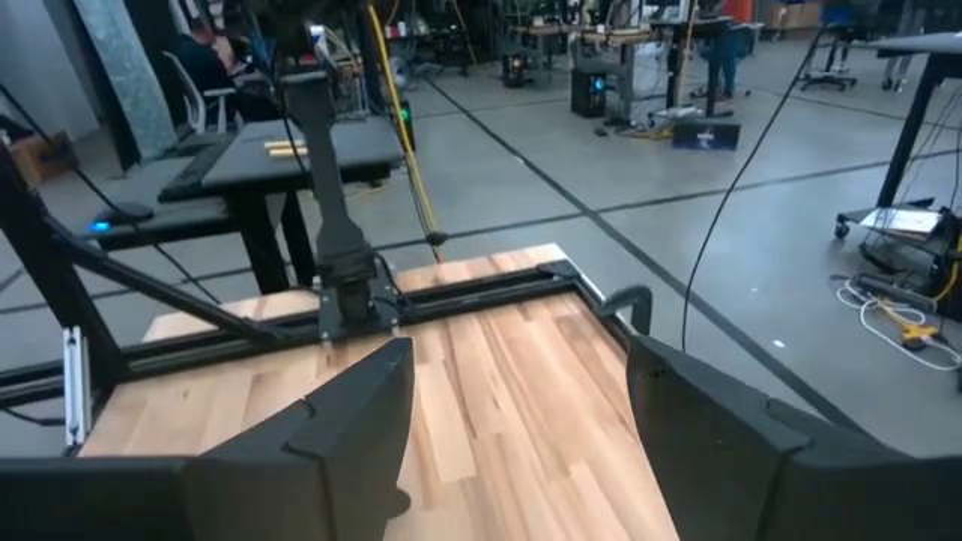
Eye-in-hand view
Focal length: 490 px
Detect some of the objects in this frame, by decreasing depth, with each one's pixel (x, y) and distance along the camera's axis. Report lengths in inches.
- black computer tower: [513, 66]; 260.3 in
- black computer tower: [588, 89]; 204.4 in
- black box: [699, 134]; 164.0 in
- white cable: [866, 302]; 85.7 in
- grey desk: [944, 50]; 77.5 in
- black computer mouse: [125, 212]; 43.8 in
- grey desk: [259, 190]; 43.0 in
- black clamp: [638, 298]; 29.7 in

